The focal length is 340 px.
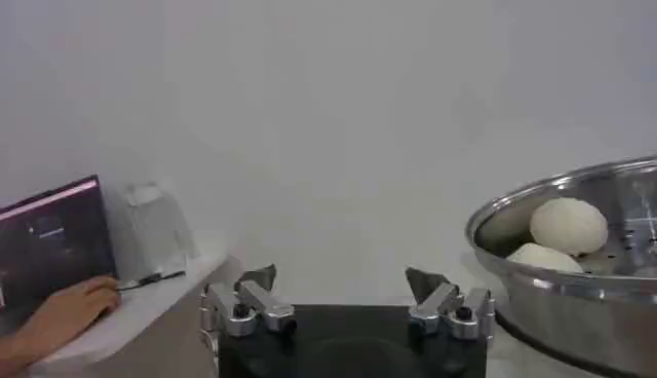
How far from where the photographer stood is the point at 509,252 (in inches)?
16.23

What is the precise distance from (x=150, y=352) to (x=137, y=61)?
580 mm

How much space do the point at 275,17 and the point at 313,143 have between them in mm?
249

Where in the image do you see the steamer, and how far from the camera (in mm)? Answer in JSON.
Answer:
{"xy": [575, 299], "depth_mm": 218}

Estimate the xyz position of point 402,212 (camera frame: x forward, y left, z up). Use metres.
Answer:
(0.683, -0.155, -0.046)

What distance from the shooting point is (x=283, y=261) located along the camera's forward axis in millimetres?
757

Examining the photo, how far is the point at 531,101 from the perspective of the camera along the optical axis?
590mm

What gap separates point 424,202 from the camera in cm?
67.0

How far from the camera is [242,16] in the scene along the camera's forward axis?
0.658 m

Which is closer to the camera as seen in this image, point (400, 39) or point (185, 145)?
point (400, 39)

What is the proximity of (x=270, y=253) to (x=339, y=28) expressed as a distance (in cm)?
48.5

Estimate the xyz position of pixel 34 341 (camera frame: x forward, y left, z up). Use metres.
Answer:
(0.461, 0.399, -0.208)

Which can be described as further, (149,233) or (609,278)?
(149,233)

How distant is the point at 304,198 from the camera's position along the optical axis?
0.717 meters

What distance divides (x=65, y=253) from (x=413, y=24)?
0.875 m

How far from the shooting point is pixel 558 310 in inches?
9.06

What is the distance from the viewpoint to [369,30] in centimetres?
61.9

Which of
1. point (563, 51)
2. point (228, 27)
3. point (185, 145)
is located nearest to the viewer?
point (563, 51)
